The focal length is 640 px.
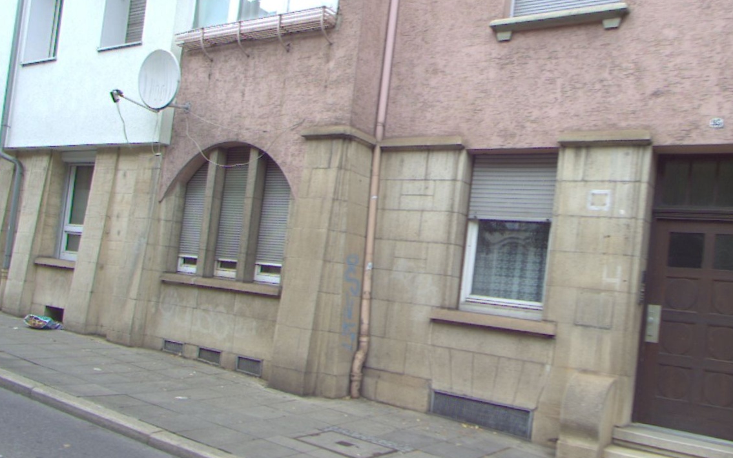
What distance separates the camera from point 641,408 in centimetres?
633

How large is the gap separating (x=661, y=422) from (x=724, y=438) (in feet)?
1.99

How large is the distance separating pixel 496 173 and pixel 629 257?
6.56 ft

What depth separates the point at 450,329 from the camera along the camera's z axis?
7.42 meters

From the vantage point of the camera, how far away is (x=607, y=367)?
6.23m

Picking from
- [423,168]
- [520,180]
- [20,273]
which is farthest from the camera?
[20,273]

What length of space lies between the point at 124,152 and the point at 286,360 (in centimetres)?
494

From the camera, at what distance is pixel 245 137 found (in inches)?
361

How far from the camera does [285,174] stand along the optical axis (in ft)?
28.6

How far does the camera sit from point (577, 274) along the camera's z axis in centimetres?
656

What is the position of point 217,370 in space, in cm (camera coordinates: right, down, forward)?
(-196, 183, 867)

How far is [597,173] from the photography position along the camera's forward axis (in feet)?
21.7

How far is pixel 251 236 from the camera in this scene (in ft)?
29.6

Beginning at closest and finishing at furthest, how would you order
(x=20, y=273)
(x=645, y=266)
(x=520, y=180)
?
(x=645, y=266)
(x=520, y=180)
(x=20, y=273)

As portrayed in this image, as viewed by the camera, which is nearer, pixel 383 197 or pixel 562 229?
pixel 562 229

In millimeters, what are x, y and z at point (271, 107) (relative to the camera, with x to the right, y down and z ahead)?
(-1254, -1561, 8969)

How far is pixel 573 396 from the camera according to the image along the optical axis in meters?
5.96

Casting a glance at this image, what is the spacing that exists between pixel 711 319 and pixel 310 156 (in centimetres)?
503

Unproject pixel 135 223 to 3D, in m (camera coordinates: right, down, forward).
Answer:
(-3.49, -0.06, 10.25)

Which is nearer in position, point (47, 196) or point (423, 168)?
point (423, 168)

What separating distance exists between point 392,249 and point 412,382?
63.7 inches

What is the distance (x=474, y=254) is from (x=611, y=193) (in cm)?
189

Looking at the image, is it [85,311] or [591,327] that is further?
[85,311]
